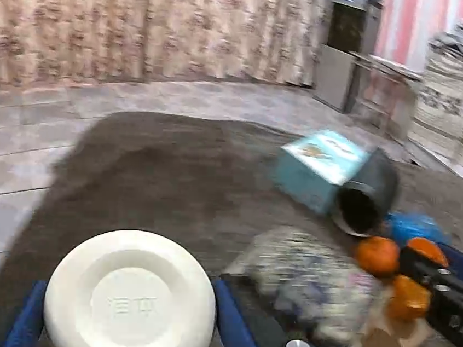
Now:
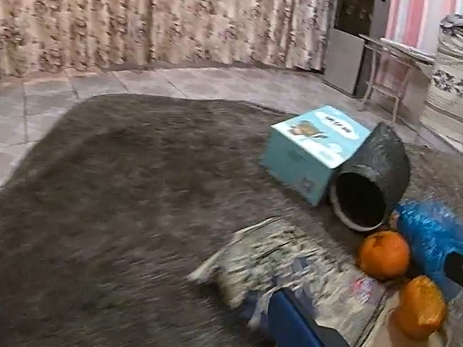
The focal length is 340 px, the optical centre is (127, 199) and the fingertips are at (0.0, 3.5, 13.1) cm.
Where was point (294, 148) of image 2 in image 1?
[303, 167]
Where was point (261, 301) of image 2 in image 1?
[285, 290]
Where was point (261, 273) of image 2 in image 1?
[282, 268]
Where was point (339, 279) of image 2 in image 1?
[344, 274]
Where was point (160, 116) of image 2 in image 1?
[180, 135]
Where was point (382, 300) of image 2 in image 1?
[379, 291]
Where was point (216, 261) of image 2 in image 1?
[244, 259]
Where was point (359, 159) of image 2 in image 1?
[358, 178]
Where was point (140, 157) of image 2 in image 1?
[168, 172]
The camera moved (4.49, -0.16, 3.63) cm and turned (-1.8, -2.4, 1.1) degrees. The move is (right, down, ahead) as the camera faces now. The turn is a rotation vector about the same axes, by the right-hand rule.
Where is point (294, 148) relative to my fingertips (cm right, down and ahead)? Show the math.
Match in image 1: (303, 167)
Lens distortion: too large to triangulate
Depth ≈ 26.3 cm
Right of the camera ≈ 14.3 cm
Down from the camera ≈ -4.4 cm
From the fingertips = (right, down, depth) - fingertips = (14.3, -4.4, 26.3) - (0.0, 3.5, 13.1) = (14.3, -7.9, 13.2) cm
Is that point where the fingertips would close? no
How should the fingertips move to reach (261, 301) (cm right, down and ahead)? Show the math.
Match in image 1: (285, 290)
Lens distortion: too large to triangulate
Depth ≈ 16.9 cm
Right of the camera ≈ 7.3 cm
Down from the camera ≈ 5.6 cm
From the fingertips = (right, down, depth) - fingertips = (7.3, 5.6, 16.9) - (0.0, 3.5, 13.1) = (7.3, 2.1, 3.8) cm
Is that point where the fingertips would close? no
